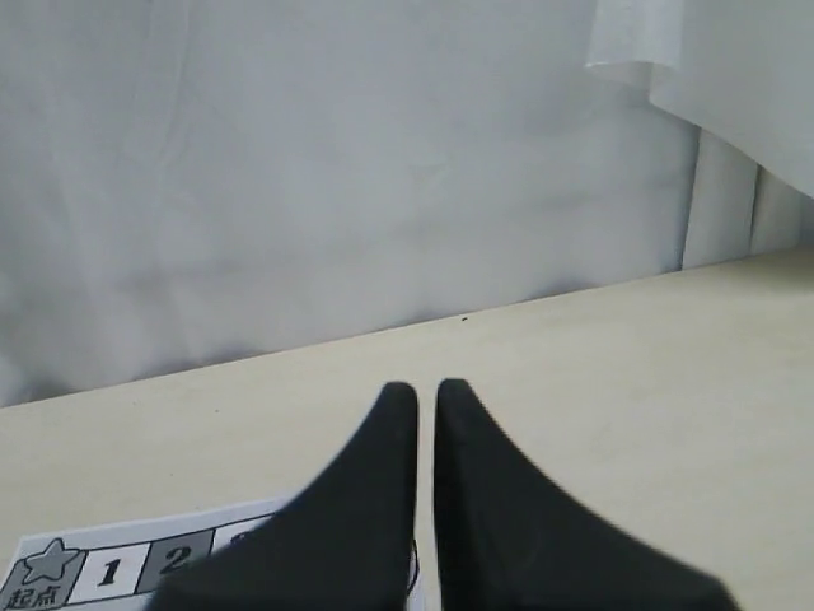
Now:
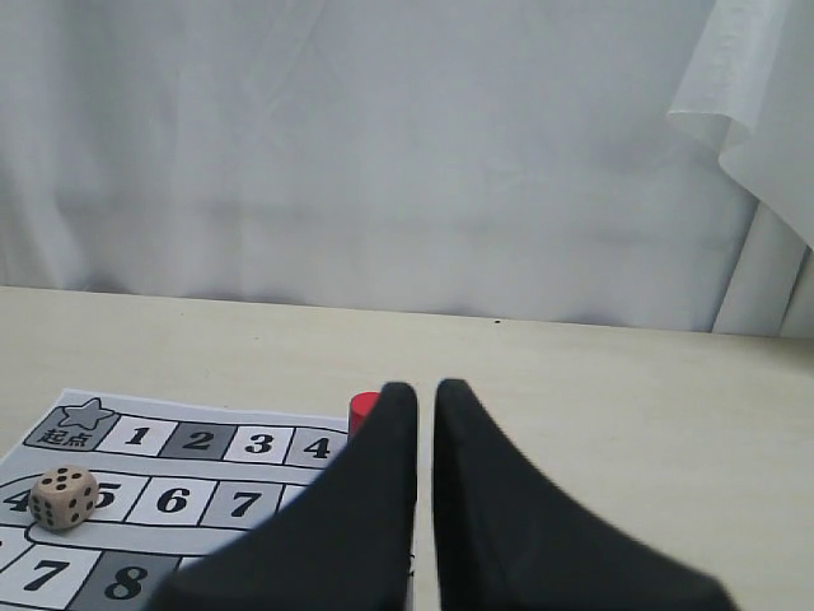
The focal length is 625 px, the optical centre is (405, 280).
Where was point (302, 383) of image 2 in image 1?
[274, 454]
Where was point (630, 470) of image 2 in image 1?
[633, 464]
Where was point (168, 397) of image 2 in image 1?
[134, 515]
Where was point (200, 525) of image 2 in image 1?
out of view
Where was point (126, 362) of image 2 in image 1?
[83, 481]
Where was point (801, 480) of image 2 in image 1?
[808, 425]
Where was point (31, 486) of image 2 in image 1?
out of view
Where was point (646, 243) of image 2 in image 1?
[596, 199]
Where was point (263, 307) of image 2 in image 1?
[219, 369]
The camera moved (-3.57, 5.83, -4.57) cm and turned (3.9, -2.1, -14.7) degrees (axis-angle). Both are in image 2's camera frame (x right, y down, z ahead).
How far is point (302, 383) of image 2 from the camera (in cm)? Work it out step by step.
Same point in image 1: (274, 454)
Lens distortion: small
Corrected for the turn = (274, 454) rotated by (-3.9, 2.1, 14.7) degrees = (250, 462)
Disparity in y = 462 − 383 = 79 px
Pixels from centre = 462 − 280 = 182 px
Depth = (focal length × move down − pixels from centre × move ahead) / disparity = (625 × 5.83 − 182 × (-4.57)) / 79 = (3643.75 − (-831.74)) / 79 = 4475.49 / 79 = 56.7 cm
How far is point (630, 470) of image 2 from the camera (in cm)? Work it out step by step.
Same point in image 1: (633, 464)
Lens distortion: small
Corrected for the turn = (633, 464) rotated by (-3.9, 2.1, 14.7) degrees = (603, 571)
Disparity in y = 571 − 470 = 101 px
Pixels from centre = 571 − 280 = 291 px
Depth = (focal length × move down − pixels from centre × move ahead) / disparity = (625 × 5.83 − 291 × (-4.57)) / 101 = (3643.75 − (-1329.87)) / 101 = 4973.62 / 101 = 49.2 cm
